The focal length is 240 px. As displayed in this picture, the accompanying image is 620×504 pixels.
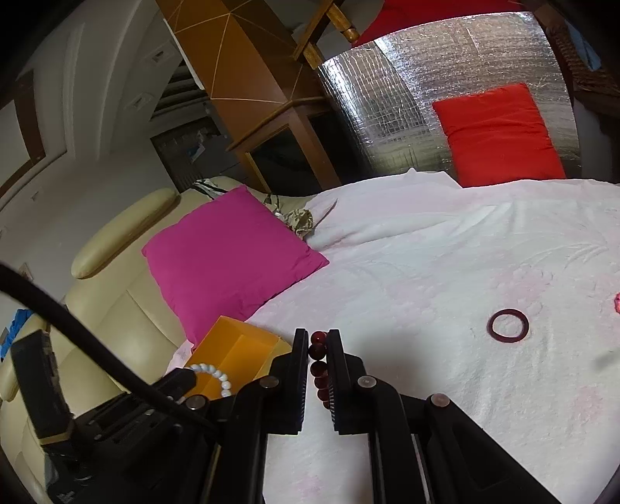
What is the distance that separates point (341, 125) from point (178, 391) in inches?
43.14

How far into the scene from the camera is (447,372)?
0.22m

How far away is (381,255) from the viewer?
487 millimetres

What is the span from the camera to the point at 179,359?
506 millimetres

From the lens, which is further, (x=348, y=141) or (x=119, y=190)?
(x=119, y=190)

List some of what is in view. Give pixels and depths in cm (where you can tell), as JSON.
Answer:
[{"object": "dark red bead bracelet", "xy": [318, 368]}, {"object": "box", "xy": [236, 348], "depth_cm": 43.5}, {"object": "white bracelet", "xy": [217, 374]}, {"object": "dark red band", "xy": [508, 324]}]

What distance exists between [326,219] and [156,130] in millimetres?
4730

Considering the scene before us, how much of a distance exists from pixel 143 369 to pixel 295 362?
63.7 centimetres

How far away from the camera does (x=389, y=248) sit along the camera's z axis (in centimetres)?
49.3

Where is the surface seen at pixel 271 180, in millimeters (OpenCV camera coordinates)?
(-202, -440, 1050)

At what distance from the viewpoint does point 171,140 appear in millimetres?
3511

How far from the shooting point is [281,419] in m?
0.07

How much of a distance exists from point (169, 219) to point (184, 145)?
426.2cm

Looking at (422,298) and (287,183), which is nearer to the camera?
(422,298)

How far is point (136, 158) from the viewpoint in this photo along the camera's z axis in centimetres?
301.9

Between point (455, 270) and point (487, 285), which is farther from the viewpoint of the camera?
point (455, 270)

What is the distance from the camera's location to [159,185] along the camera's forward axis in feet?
11.27

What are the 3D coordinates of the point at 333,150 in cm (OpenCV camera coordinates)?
(8.2, -51.7, 90.5)
